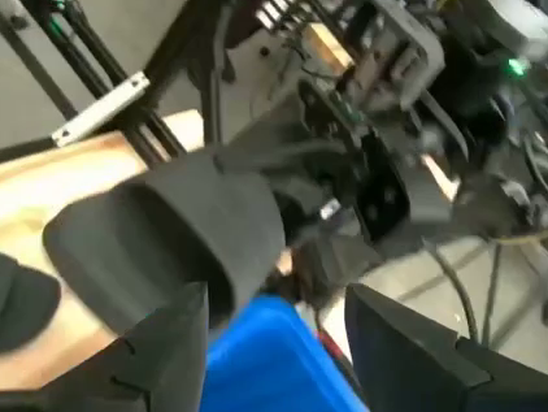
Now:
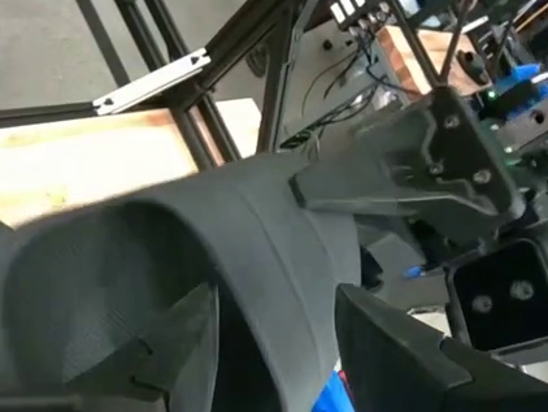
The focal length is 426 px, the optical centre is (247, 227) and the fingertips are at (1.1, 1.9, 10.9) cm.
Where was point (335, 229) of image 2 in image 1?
[248, 182]
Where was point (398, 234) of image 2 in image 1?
[300, 179]
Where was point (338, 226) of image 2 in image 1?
[250, 180]
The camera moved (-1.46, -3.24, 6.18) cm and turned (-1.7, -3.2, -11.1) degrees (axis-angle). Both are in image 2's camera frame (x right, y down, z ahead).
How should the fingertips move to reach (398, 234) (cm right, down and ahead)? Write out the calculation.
In image 1: (300, 179)
Lens distortion: small
Without the rotation = (300, 179) rotated by (1.7, 3.2, 11.1) degrees = (334, 179)
Shift in x = 334 − 398 = -64 px
Pixels from centre = 334 − 247 = 87 px
Depth = (focal length × move right − pixels from centre × move ahead) ÷ shift = (426 × (-1.46) − 87 × 6.18) ÷ (-64) = (-621.96 − 537.66) ÷ (-64) = -1159.62 ÷ (-64) = 18.1 cm
Right of the camera = (x − centre x) × depth ÷ focal length = (398 − 247) × 18.1 ÷ 426 = 6.4 cm
Down from the camera = (y − centre y) × depth ÷ focal length = (234 − 227) × 18.1 ÷ 426 = 0.3 cm
Offset = (right, down, depth) − fingertips = (6.4, 0.3, 18.1) − (1.1, 1.9, 10.9) = (5.3, -1.6, 7.2) cm
If I closed now, would that point be between the fingertips? no
